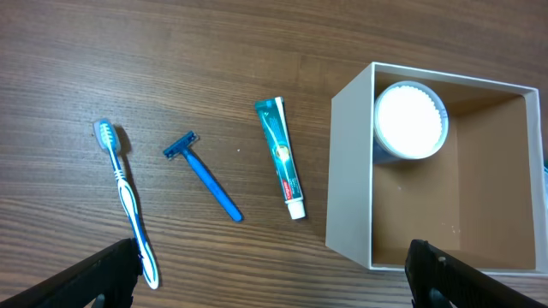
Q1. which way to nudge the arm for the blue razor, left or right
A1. Left

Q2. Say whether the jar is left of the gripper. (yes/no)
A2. No

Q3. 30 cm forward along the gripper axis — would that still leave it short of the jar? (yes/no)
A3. No

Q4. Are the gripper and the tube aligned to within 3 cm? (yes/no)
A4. No

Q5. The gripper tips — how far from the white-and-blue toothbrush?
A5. About 24.9 cm

